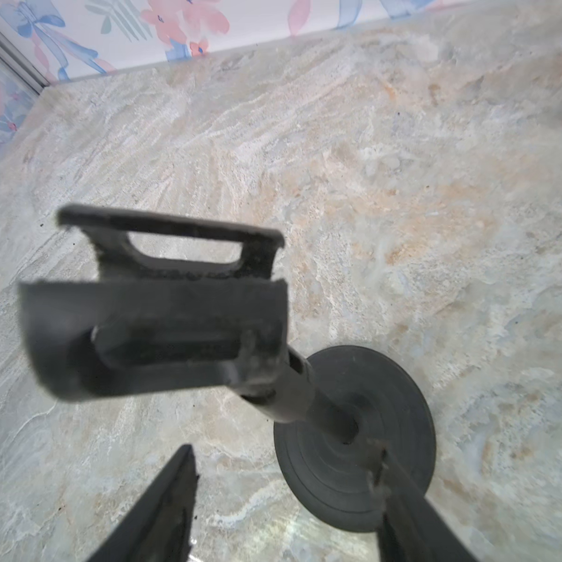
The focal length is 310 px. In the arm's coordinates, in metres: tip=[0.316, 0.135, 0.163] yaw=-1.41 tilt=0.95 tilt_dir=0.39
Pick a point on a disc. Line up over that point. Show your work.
Disc: pixel (359, 377)
Going straight down, the gripper lands at: (351, 453)
Gap right in the picture ~ 0.009 m
Gap up in the picture ~ 0.049 m
Picture right, in the arm's axes = (cos(yaw), sin(yaw)) = (cos(-1.41), sin(-1.41)) = (0.160, -0.987)
Picture up, in the arm's axes = (-sin(yaw), cos(yaw)) = (0.987, 0.160)
Move = gap right * picture right + gap up * picture up = 0.009 * (0.160, -0.987) + 0.049 * (0.987, 0.160) = (0.050, -0.001) m
New position = tip + move = (0.316, 0.135) + (0.050, -0.001) = (0.366, 0.134) m
Length of the move = sqrt(0.050**2 + (-0.001)**2) = 0.050 m
Lined up before the move (within 0.02 m)? 0.050 >= 0.02, so no
